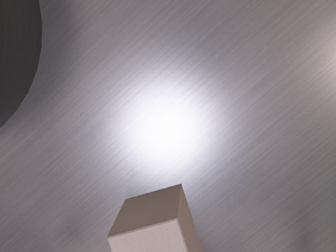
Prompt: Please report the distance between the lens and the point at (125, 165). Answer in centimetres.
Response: 15.7 cm

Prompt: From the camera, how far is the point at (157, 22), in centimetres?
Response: 14.6 cm

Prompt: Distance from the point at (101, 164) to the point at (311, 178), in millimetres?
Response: 83 mm

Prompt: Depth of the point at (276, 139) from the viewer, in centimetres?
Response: 15.0 cm

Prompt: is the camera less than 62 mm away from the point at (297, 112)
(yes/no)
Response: No

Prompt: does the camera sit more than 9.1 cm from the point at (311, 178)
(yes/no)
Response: Yes

